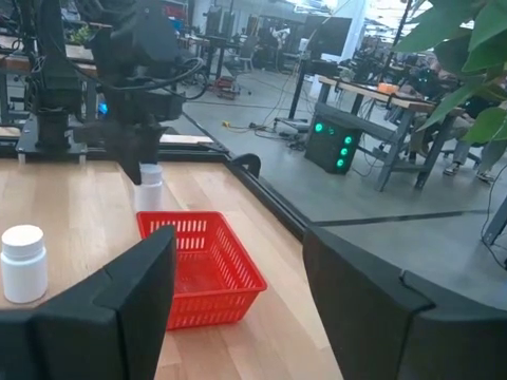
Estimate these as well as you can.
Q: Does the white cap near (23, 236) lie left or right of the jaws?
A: left
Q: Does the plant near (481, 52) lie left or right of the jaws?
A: right
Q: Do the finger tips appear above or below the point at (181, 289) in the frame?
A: The finger tips appear above the point at (181, 289) in the frame.
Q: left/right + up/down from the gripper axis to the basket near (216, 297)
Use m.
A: You'd move 0.003 m left and 0.155 m down.
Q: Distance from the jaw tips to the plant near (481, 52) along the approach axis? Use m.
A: 0.058 m or so.
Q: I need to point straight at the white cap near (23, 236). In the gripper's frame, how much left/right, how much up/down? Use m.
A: Go 0.189 m left and 0.102 m down.
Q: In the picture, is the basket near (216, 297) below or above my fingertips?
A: In the picture, the basket near (216, 297) is below the fingertips.
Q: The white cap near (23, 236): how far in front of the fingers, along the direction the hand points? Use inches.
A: 7.6 in or so.
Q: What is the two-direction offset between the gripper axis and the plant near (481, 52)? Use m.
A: Move 0.105 m right and 0.060 m up.
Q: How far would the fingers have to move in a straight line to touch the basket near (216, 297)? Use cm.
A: Distance is 23.3 cm.
